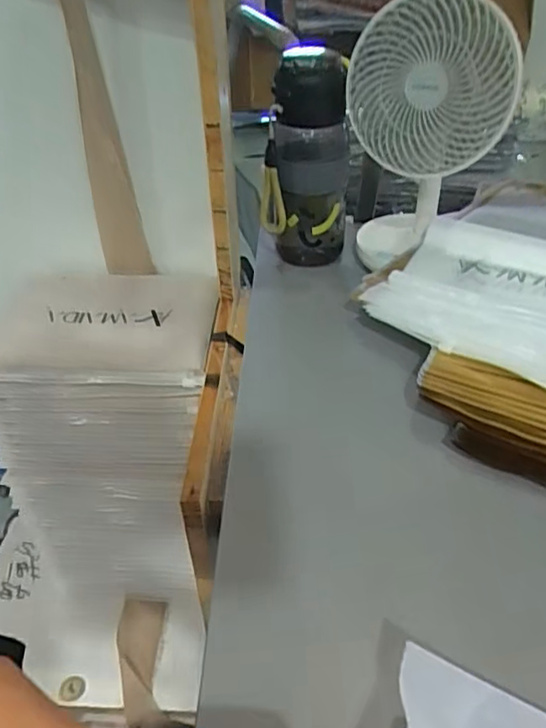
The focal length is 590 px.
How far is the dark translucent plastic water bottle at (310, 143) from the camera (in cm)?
64.8
